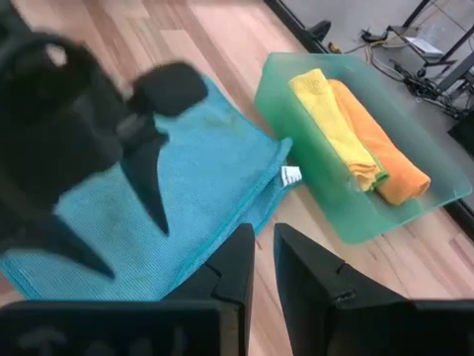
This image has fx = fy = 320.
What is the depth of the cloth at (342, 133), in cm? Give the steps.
True span ~ 15.3 cm
Edge pixels: (302, 74), (376, 184)
Span in the image = sqrt((376 - 302)**2 + (184 - 74)**2) = 133 px
Depth = focal length * true span / span in the image = 320 * 15.3 / 133 = 36.8 cm
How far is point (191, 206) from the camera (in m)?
0.32
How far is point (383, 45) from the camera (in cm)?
312.0
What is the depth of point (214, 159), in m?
0.36
